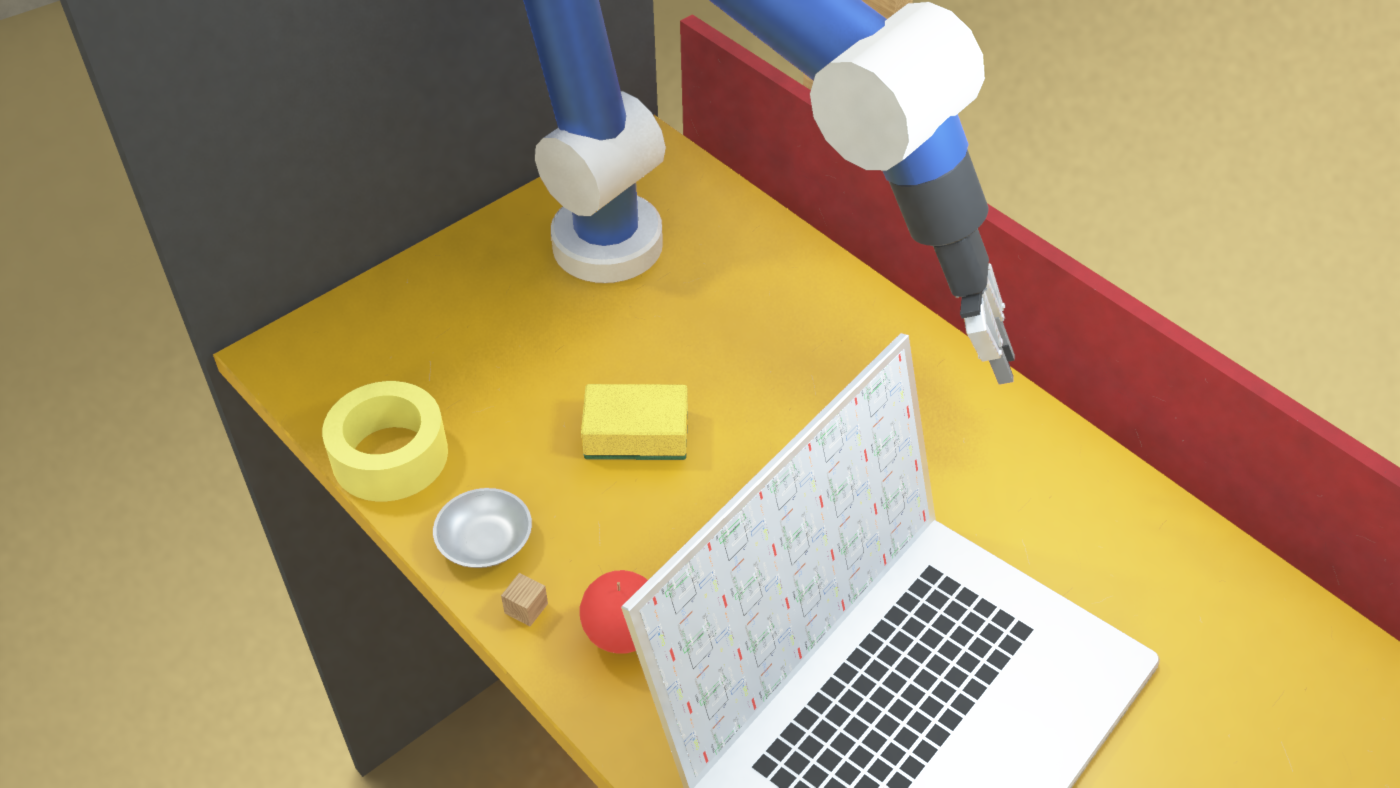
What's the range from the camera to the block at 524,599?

About 133 cm.

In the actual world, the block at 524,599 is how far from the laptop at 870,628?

About 31 cm.

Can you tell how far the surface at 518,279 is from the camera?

About 165 cm.

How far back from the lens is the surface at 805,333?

About 158 cm.

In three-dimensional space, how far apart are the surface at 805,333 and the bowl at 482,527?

About 41 cm.

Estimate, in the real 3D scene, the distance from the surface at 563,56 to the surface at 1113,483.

About 68 cm.

